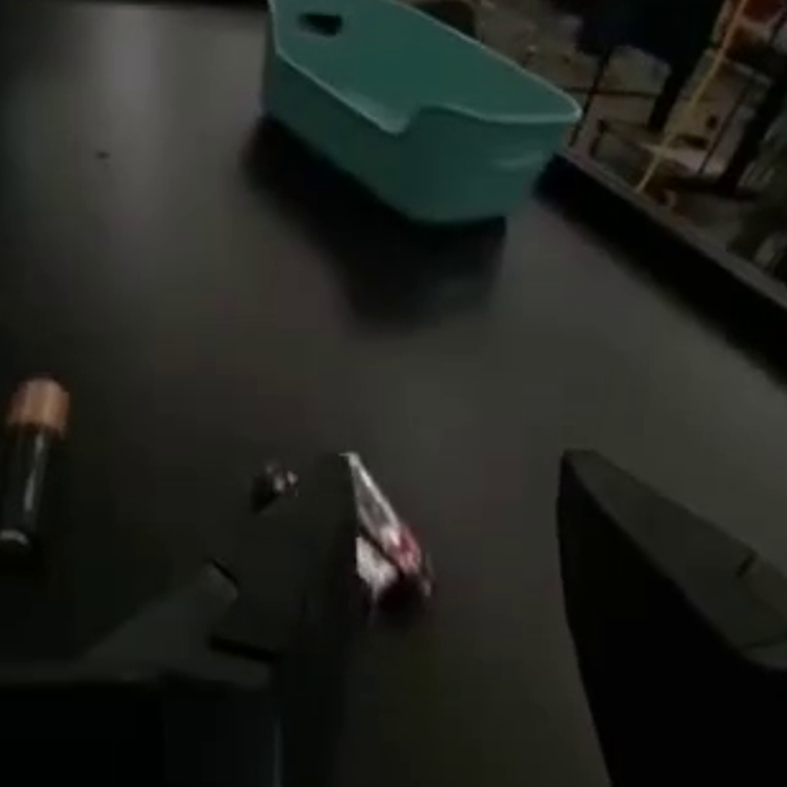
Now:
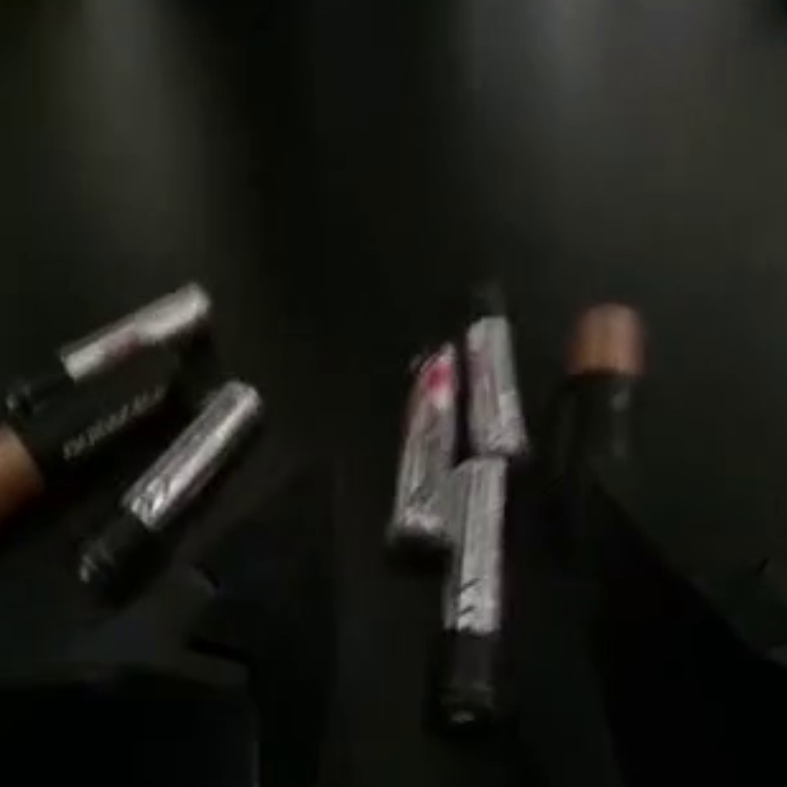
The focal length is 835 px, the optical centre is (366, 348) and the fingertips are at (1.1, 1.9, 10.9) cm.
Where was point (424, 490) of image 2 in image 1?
out of view
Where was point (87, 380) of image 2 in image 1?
out of view
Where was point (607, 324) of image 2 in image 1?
[39, 392]
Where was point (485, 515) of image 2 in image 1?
out of view
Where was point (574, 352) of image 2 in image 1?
[7, 410]
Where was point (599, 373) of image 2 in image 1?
[28, 426]
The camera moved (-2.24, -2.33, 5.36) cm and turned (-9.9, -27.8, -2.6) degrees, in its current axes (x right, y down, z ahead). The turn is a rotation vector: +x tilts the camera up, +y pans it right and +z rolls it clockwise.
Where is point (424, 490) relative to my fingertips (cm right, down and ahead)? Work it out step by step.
Match in image 1: out of view, so can't triangulate
Estimated depth ≈ 14.4 cm
Right of the camera = (x - centre x) × depth / focal length = (424 - 366) × 14.4 / 835 = 1.0 cm
Down from the camera = (y - centre y) × depth / focal length = (490 - 348) × 14.4 / 835 = 2.4 cm
Offset = (right, down, depth) - fingertips = (1.0, 2.4, 14.4) - (1.1, 1.9, 10.9) = (-0.1, 0.5, 3.5) cm
Is that point where the fingertips would close? no
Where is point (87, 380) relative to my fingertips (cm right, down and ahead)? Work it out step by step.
Match in image 1: out of view, so can't triangulate
Estimated depth ≈ 15.9 cm
Right of the camera = (x - centre x) × depth / focal length = (87 - 366) × 15.9 / 835 = -5.3 cm
Down from the camera = (y - centre y) × depth / focal length = (380 - 348) × 15.9 / 835 = 0.6 cm
Offset = (right, down, depth) - fingertips = (-5.3, 0.6, 15.9) - (1.1, 1.9, 10.9) = (-6.4, -1.3, 5.0) cm
Is that point where the fingertips would close? no
